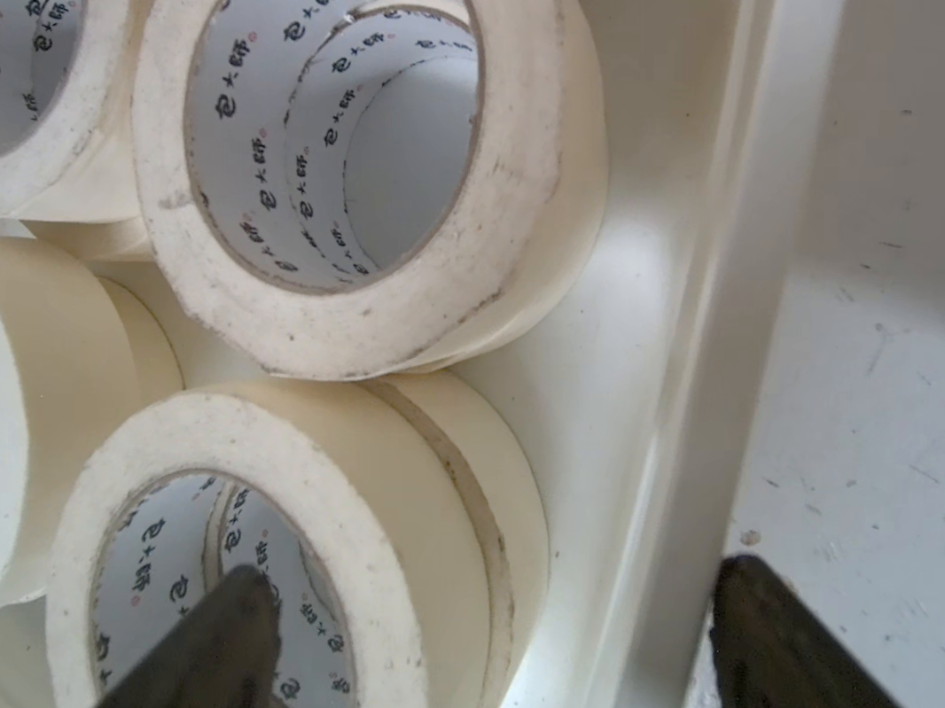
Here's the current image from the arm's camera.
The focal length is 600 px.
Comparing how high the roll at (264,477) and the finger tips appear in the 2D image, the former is higher.
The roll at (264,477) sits 54 mm from the gripper's fingertips.
